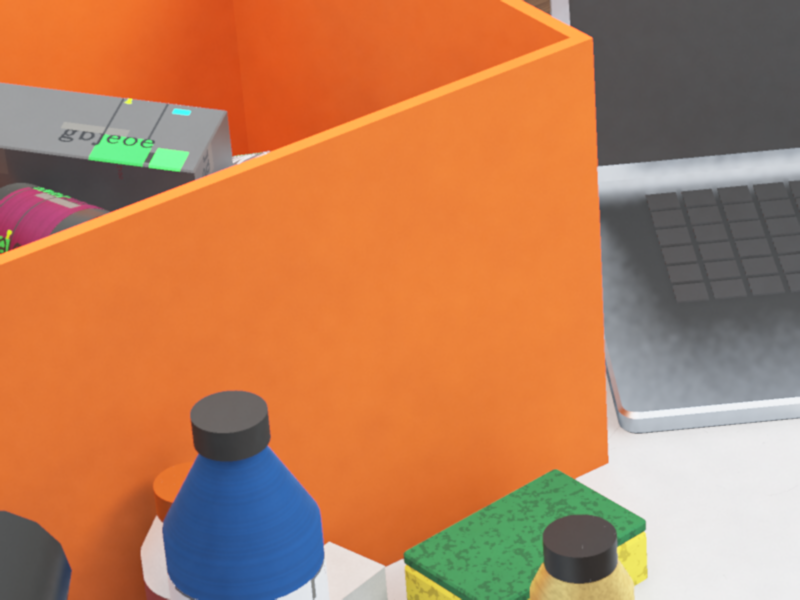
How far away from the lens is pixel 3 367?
3.985 feet

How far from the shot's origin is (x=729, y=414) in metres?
1.456

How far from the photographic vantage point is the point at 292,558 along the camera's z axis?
3.906ft

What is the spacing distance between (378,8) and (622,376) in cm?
21.1

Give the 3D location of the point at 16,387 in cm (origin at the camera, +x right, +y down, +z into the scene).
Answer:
(-15.1, 3.5, 122.2)

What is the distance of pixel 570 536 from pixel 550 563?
14mm

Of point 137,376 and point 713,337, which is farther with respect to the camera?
point 713,337

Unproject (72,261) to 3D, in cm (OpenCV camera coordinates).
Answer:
(-12.8, -1.5, 121.4)

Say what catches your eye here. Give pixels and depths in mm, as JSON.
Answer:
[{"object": "bottle", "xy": [241, 513], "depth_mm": 1183}]

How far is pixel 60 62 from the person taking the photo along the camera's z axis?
1533 millimetres

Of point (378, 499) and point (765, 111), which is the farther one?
point (765, 111)

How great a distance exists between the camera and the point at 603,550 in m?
1.234

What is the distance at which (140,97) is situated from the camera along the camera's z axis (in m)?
1.570

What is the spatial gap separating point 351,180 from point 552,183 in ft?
0.361

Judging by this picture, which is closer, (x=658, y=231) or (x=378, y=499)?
(x=378, y=499)

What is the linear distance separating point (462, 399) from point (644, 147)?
1.046 ft

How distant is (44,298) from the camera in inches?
47.76

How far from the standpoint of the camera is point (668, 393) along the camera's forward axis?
146.7 cm
